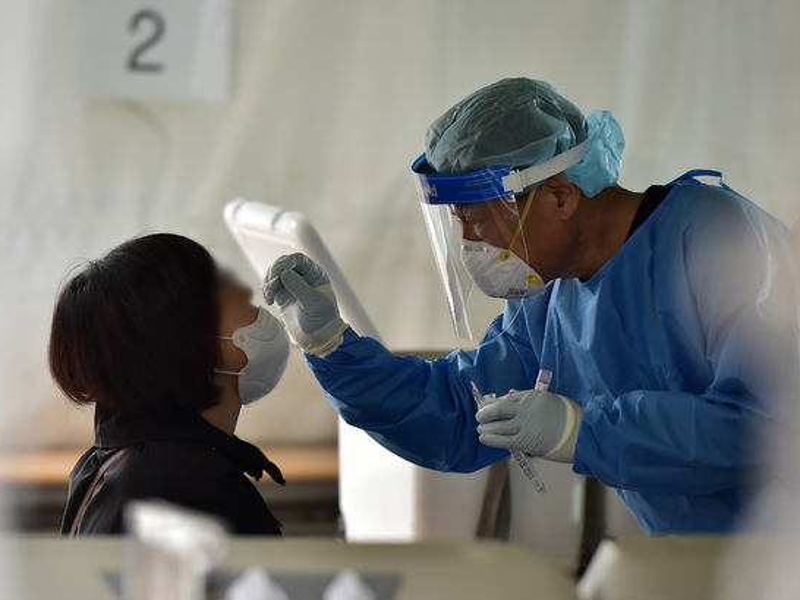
In camera coordinates, the healthcare worker has a depth of 2.16 m.
Seen from the camera, the white n95 mask at (260, 357) lies at a depth of 2.17 m.
Measured from the camera, the white latex glove at (532, 424) is 2.00 m away.
Along the camera's viewing axis, the woman being tested is 2.04 m out.
Straight-line distance, the healthcare worker at (589, 317) to the white n95 mask at (260, 357): 0.49 m.
The camera depth at the dark jacket is 1.96 m.
Of the spot at (0, 0) and the spot at (557, 140), the camera is closer to the spot at (0, 0).
In camera coordinates, the spot at (336, 383) has a depth of 2.28 m.
